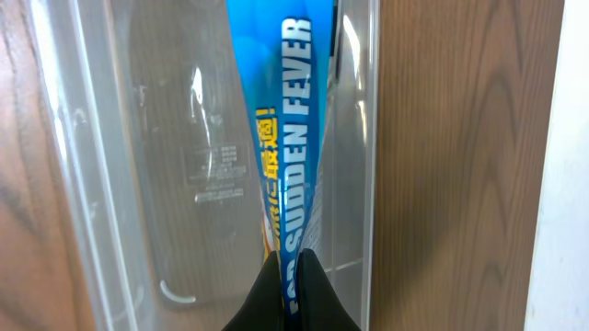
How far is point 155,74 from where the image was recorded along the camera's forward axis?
0.635 feet

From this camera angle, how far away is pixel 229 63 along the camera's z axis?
0.688ft

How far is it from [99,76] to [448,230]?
36.0 centimetres

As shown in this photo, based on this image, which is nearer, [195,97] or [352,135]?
[195,97]

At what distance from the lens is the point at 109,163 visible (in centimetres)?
19.4

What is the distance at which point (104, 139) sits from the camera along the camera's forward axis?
7.50 inches

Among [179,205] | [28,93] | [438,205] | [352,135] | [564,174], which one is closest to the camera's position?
[28,93]

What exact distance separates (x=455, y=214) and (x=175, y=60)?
32.4 cm

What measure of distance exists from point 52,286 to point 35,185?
0.230 ft

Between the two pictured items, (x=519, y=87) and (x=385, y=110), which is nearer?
(x=385, y=110)

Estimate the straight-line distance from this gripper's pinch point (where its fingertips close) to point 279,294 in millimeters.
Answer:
29

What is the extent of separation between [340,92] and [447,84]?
0.12 meters

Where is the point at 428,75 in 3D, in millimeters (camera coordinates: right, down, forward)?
(129, -84, 281)

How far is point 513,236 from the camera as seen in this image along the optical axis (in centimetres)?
39.2

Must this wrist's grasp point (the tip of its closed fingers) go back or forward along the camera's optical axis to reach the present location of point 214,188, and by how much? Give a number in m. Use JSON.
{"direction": "forward", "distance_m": 0.130}

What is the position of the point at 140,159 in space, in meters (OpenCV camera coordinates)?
(-0.102, -0.003, 0.201)

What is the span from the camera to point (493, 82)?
0.32 m

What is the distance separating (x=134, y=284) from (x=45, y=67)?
15.4cm

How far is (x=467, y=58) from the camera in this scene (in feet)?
0.97

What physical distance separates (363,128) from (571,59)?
0.911 ft

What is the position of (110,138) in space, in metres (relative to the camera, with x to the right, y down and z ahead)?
(-0.117, -0.017, 0.192)

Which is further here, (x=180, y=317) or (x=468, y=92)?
(x=468, y=92)

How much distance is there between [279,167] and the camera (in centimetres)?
7.6

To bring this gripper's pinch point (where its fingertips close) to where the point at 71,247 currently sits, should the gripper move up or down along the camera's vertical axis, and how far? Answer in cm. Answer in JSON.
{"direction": "down", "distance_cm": 2.1}

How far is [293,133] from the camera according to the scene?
7.6cm

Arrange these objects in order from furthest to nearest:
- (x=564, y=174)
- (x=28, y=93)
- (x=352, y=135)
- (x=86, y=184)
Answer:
1. (x=564, y=174)
2. (x=352, y=135)
3. (x=86, y=184)
4. (x=28, y=93)

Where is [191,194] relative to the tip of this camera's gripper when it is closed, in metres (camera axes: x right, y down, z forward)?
(-0.073, -0.013, 0.124)
